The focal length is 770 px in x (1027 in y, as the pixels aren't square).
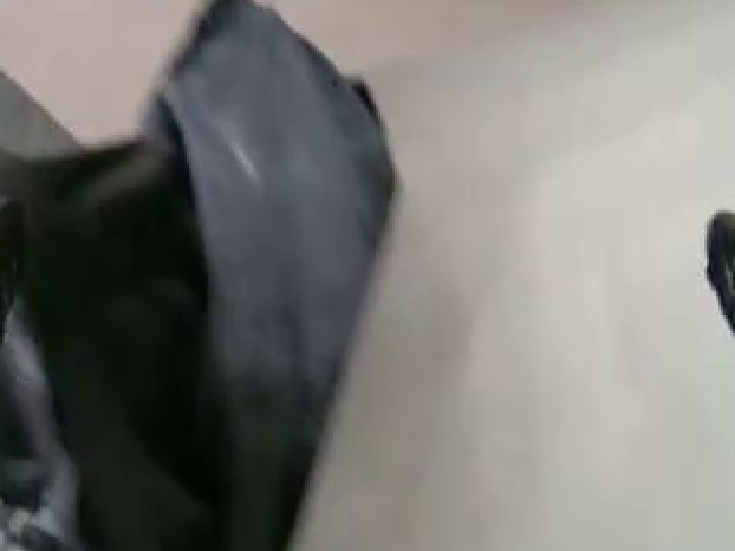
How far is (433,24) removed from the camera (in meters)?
0.56

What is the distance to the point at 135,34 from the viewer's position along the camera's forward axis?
658 mm

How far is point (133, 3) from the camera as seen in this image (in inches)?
24.52

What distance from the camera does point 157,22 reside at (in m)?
0.64

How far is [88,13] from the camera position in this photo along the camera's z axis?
64.6 centimetres

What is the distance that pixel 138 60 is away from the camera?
0.69 meters

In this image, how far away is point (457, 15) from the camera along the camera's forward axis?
54.5 cm
